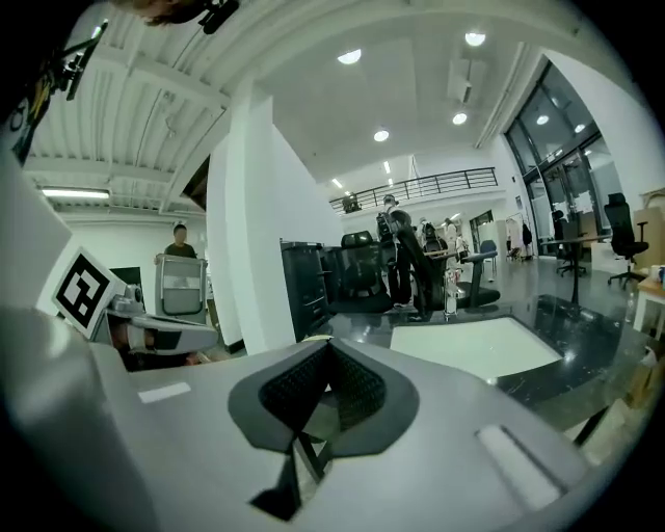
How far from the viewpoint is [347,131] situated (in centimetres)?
440.5

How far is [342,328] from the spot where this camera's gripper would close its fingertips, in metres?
0.496

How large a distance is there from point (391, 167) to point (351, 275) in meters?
6.273

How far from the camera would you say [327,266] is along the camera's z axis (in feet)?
6.543

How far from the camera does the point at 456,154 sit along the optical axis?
4.322 meters

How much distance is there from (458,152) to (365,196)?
13.893 ft

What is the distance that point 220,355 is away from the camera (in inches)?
51.68

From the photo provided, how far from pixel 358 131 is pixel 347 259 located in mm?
5278

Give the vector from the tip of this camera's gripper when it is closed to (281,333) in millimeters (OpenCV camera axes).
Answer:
(-288, 353, 737)

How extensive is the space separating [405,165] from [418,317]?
7094 mm

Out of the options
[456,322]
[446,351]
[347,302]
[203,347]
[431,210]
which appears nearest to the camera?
[203,347]

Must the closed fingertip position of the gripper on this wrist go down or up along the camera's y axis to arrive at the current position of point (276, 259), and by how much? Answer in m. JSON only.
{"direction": "up", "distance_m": 0.076}

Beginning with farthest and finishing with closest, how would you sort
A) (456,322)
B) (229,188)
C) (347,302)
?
(347,302) > (229,188) > (456,322)

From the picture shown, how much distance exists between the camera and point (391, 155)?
17.552 ft

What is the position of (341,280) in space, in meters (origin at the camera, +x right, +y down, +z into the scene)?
(0.098, 0.178, 1.632)

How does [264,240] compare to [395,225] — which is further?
[395,225]

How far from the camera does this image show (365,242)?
168.0 centimetres

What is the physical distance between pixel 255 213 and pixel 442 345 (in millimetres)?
969

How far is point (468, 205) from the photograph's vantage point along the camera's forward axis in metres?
4.444

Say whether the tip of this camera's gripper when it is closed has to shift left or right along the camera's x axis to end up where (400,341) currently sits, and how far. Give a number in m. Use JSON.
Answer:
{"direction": "right", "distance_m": 0.210}

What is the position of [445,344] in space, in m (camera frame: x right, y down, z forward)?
(0.311, 0.224, 0.348)

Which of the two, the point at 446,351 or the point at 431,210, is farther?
the point at 431,210

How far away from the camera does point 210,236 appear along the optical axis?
1.362 metres

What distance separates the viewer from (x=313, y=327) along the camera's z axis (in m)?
1.328

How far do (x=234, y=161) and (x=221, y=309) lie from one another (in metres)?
1.368

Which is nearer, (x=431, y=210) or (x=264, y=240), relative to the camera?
(x=264, y=240)

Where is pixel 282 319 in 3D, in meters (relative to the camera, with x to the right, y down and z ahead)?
(-0.293, 0.332, 0.869)
